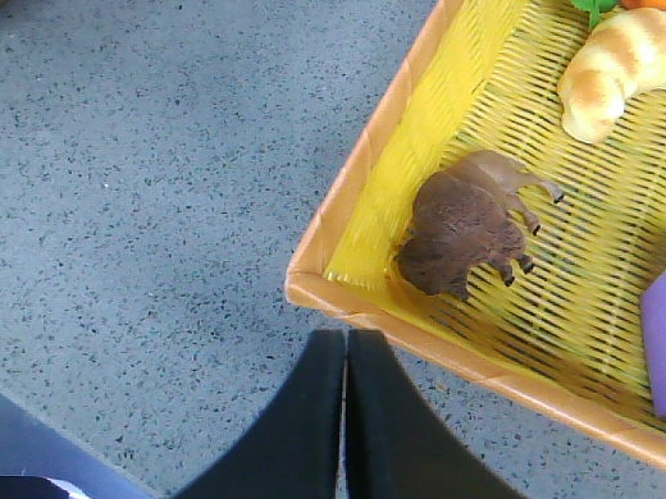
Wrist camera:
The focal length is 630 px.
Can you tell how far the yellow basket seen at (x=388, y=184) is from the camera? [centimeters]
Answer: 28.0 centimeters
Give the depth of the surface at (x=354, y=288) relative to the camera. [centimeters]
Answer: 25.2 centimeters
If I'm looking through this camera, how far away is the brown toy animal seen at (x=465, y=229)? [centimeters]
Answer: 28.6 centimeters
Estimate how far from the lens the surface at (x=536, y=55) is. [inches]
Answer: 14.6 inches
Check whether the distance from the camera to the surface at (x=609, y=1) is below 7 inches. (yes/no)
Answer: no
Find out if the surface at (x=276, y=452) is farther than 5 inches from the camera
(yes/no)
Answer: no
